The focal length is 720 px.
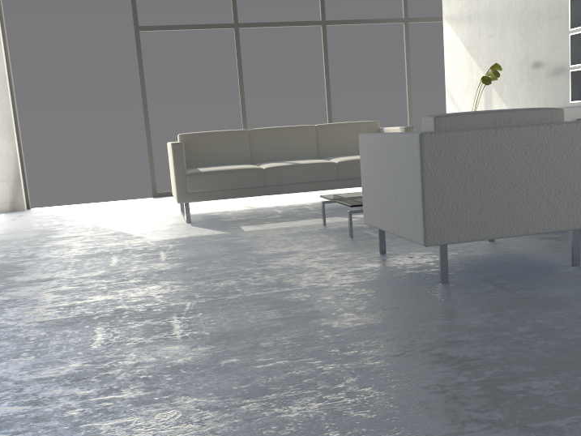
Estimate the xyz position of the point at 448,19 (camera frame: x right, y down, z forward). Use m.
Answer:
(1.55, -1.93, 7.05)

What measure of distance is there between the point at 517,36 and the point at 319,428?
16.4ft

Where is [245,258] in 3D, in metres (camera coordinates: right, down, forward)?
(-0.23, 0.21, 3.69)

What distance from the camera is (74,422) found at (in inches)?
66.8

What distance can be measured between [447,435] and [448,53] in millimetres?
6160

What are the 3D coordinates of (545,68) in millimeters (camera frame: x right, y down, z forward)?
(1942, -1138, 5422)

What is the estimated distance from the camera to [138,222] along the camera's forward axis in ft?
18.5

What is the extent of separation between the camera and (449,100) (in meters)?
7.19

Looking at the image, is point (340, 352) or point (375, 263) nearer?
point (340, 352)

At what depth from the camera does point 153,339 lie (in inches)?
92.4

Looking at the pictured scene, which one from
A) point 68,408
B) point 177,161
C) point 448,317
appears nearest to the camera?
point 68,408

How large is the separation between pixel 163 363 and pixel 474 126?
1525 millimetres

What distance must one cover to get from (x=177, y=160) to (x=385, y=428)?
4.02 metres

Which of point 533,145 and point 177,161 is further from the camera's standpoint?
point 177,161

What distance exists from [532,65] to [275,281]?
351 centimetres

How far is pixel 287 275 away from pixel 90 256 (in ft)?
4.83

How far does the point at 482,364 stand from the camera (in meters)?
1.85

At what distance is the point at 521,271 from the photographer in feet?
9.54

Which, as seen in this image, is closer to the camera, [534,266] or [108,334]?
[108,334]

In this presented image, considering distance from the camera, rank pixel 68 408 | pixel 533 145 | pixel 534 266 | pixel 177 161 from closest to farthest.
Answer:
pixel 68 408, pixel 533 145, pixel 534 266, pixel 177 161

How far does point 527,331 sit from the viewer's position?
2.09 meters

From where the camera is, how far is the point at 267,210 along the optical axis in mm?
5841

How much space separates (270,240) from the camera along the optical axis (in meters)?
4.25
